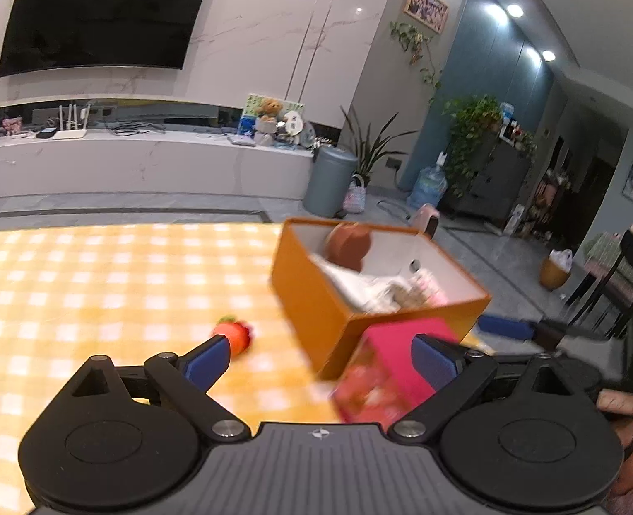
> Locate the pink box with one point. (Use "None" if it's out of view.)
[385, 369]
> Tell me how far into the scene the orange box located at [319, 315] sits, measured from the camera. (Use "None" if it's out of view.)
~36.0 centimetres
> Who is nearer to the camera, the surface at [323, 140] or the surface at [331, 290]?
the surface at [331, 290]
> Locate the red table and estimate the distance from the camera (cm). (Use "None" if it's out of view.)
None
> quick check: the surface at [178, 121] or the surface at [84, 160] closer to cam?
the surface at [84, 160]
